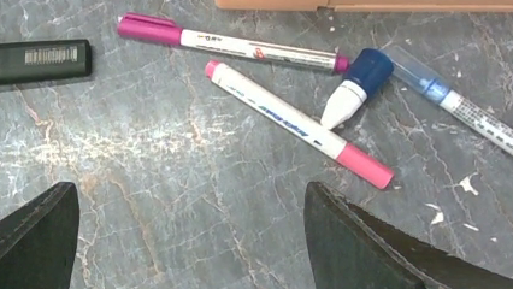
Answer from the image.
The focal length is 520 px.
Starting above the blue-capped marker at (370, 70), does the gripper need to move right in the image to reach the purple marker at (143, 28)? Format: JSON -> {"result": "no"}
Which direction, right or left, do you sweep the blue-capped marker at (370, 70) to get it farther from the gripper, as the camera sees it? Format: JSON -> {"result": "right"}
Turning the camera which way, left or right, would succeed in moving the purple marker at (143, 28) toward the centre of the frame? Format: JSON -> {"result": "left"}
